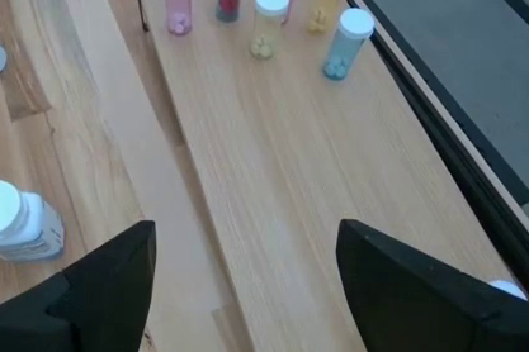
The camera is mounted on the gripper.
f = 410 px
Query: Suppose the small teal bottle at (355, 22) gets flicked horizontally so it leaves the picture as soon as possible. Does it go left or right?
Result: Right
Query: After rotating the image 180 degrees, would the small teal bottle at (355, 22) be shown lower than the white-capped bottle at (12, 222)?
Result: Yes
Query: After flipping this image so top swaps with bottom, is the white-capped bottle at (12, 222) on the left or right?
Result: Left
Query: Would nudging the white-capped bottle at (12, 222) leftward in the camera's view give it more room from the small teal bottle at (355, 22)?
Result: Yes
